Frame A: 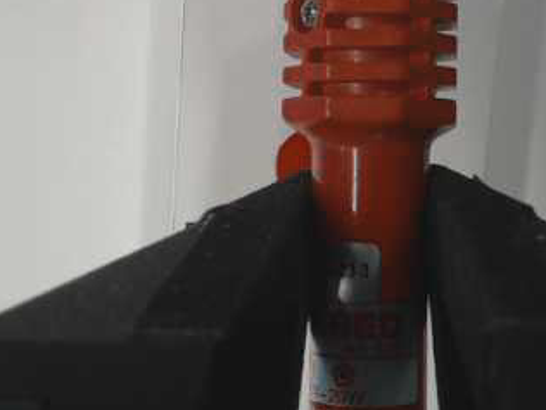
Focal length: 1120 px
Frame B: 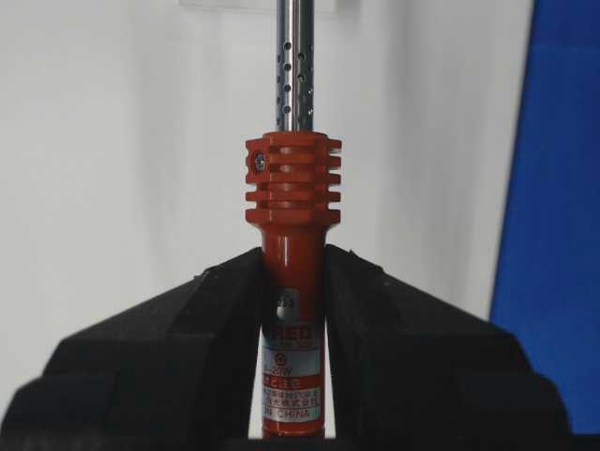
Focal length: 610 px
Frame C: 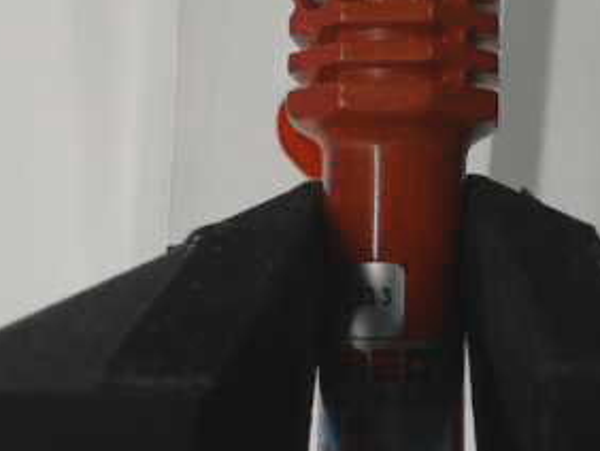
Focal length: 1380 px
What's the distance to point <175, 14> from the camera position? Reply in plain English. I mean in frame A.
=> The z-distance from the camera to point <175, 14> is 20.8 centimetres.
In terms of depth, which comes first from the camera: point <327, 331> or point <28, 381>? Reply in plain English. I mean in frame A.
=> Between point <327, 331> and point <28, 381>, the one closer to the camera is point <28, 381>.
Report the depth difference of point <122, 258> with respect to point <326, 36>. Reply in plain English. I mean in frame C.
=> With point <326, 36> set to zero depth, point <122, 258> sits at 10.5 centimetres.
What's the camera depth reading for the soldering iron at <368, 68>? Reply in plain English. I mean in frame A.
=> From the lens, the soldering iron at <368, 68> is about 14.5 centimetres away.
